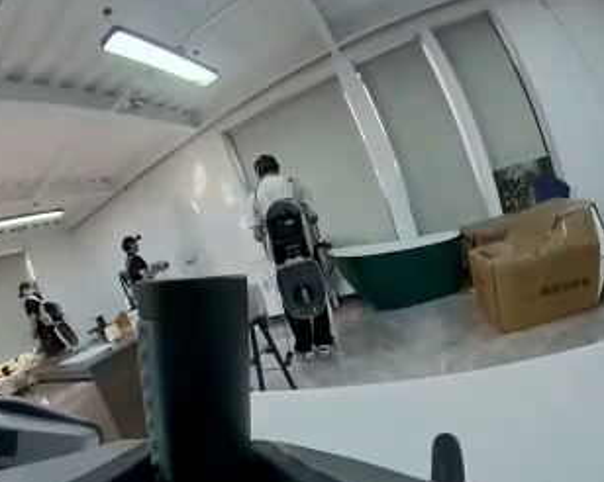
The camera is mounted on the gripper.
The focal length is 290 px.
Tell me the distance from the camera to the spot at pixel x=91, y=67. (in metres) Round it. Answer: 2.0
What is the distance between the camera and the spot at pixel x=50, y=263, in metres? Round it. Answer: 4.8
State how much farther from the camera the spot at pixel x=359, y=230 is than the spot at pixel x=442, y=316. (in metres) Round it. Answer: 1.3
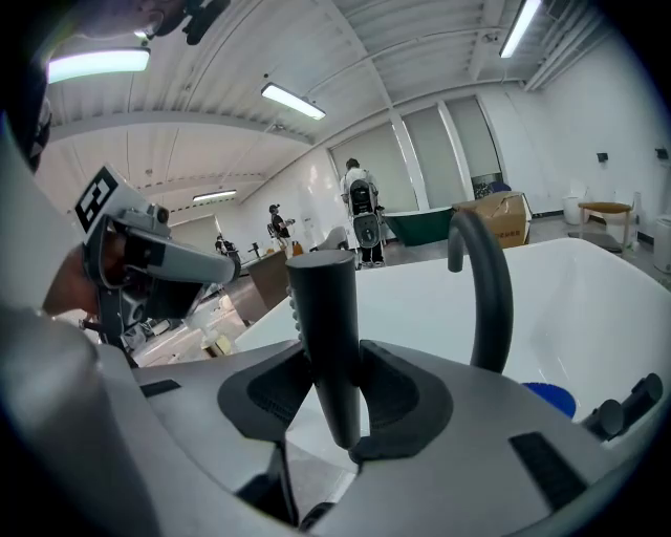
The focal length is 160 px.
Tell me the distance from the camera to the spot at pixel x=302, y=196. (in metres) Round it. Answer: 4.2
What is the distance between the camera and the spot at pixel x=236, y=331, in metres? Round it. Answer: 1.9
State how much farther from the camera the spot at pixel x=237, y=233 is than the spot at pixel x=398, y=196. (in metres) Round it. Answer: 2.4
